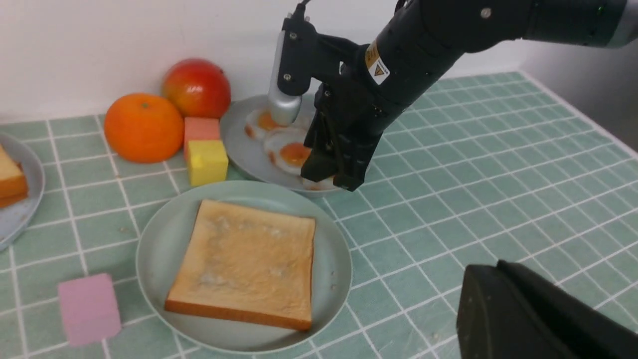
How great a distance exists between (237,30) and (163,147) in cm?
17.0

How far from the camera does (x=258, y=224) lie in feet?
1.364

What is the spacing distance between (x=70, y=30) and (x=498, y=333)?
48.8cm

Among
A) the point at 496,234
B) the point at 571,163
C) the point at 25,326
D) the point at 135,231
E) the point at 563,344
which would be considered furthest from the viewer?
the point at 571,163

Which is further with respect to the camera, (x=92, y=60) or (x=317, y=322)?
(x=92, y=60)

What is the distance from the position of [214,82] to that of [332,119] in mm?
175

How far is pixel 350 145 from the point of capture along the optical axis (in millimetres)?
400

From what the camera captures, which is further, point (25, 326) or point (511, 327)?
point (25, 326)

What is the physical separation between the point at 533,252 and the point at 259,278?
0.319 metres

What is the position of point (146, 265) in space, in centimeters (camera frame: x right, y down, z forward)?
(-14.4, 6.6, 37.2)

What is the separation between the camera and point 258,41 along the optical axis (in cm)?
55.0

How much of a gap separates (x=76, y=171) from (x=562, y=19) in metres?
0.427

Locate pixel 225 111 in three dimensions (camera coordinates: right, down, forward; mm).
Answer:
(-113, -87, 531)

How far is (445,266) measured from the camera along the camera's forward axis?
47.0 centimetres

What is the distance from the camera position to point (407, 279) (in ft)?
1.455

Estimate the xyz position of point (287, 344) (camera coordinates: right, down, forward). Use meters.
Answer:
(-0.026, 0.122, 0.346)

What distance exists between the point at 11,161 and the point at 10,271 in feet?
0.332

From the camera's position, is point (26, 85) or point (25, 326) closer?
point (25, 326)

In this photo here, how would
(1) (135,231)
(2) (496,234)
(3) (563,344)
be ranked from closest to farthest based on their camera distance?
1. (3) (563,344)
2. (1) (135,231)
3. (2) (496,234)

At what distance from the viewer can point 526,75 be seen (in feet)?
2.960

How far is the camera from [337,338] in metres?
0.374

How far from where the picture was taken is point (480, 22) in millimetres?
281

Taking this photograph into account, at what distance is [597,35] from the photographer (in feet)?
0.891
